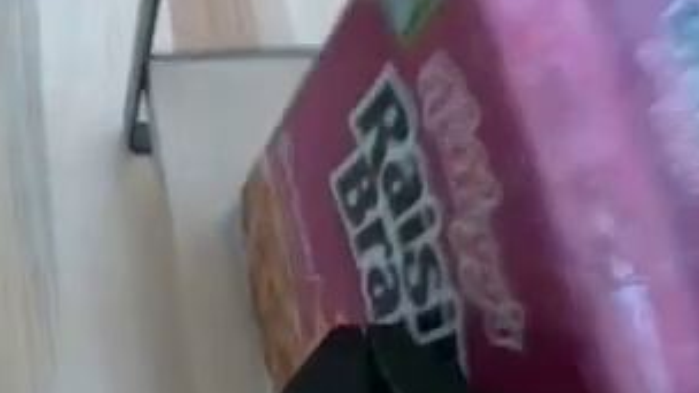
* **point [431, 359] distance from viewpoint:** 9.1 centimetres
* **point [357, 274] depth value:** 12.3 centimetres
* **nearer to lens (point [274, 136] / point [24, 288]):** point [274, 136]
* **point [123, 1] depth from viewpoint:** 24.9 centimetres
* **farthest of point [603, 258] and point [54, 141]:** point [54, 141]
